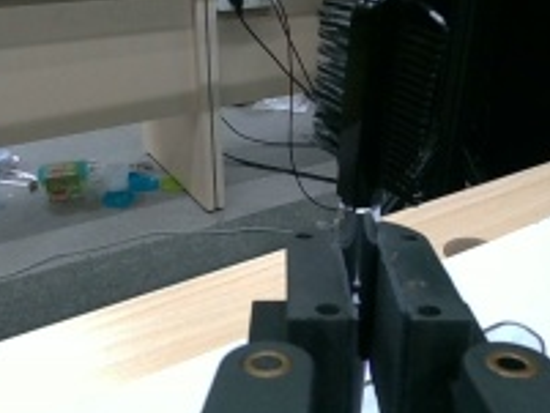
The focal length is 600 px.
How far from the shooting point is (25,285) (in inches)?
60.48

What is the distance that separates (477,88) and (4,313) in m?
1.253

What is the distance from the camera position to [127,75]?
1.598 metres

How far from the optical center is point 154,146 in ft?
7.016

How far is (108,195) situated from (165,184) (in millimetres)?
192

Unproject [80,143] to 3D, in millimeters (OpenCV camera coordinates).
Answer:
(-754, -243, 2366)

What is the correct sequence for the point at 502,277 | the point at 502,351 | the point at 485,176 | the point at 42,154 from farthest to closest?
1. the point at 42,154
2. the point at 485,176
3. the point at 502,277
4. the point at 502,351

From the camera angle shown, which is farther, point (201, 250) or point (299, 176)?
point (299, 176)

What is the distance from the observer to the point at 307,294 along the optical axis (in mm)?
87

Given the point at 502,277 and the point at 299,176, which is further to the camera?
the point at 299,176

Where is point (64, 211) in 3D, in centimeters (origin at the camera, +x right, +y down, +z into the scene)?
(-65.0, 1.9, 187.3)

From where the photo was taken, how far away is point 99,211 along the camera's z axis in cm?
187.1

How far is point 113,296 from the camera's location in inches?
58.51

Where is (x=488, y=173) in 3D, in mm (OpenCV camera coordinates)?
(556, -85, 1523)

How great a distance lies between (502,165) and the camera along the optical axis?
4.848 feet

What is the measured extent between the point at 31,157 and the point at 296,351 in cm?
237.1

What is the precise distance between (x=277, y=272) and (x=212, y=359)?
12.1 cm

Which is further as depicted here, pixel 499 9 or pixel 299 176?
pixel 299 176

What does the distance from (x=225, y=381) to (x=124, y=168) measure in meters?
2.138

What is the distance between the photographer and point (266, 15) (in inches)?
65.67

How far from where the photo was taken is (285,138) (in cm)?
235.0

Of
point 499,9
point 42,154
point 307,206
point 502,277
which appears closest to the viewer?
point 502,277

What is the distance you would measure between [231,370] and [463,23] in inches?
55.88
